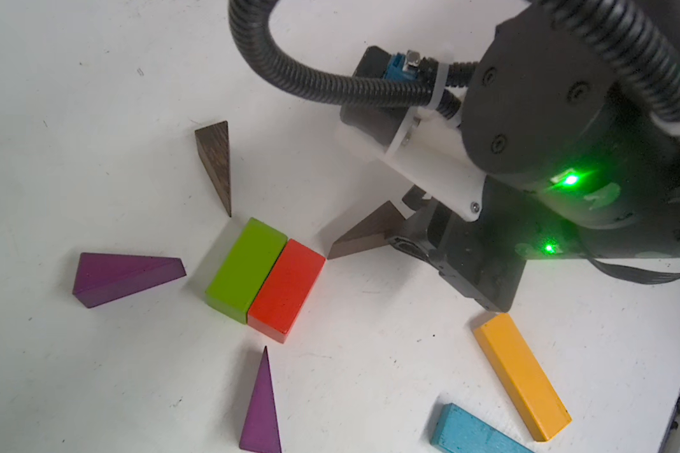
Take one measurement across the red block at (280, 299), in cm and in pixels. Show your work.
True size ≈ 6.2 cm
Opposite edges: (263, 333), (307, 248)
Apparent size = √((307 − 263)² + (333 − 248)²) = 96 px
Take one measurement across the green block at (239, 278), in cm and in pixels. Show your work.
True size ≈ 6.4 cm
Opposite edges: (222, 313), (267, 225)
Apparent size = √((267 − 222)² + (313 − 225)²) = 99 px
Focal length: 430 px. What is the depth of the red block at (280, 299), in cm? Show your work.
Distance from the camera = focal length × true size ÷ apparent size = 430 × 6.2 ÷ 96 = 27.8 cm
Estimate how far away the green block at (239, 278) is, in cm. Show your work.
Distance from the camera = focal length × true size ÷ apparent size = 430 × 6.4 ÷ 99 = 27.8 cm
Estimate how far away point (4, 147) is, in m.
0.31
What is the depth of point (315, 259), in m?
0.30
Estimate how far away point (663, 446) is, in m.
0.35
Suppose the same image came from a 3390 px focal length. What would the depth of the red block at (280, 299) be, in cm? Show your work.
Distance from the camera = focal length × true size ÷ apparent size = 3390 × 6.2 ÷ 96 = 218.9 cm
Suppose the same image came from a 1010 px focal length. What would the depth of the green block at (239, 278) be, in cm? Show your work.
Distance from the camera = focal length × true size ÷ apparent size = 1010 × 6.4 ÷ 99 = 65.3 cm
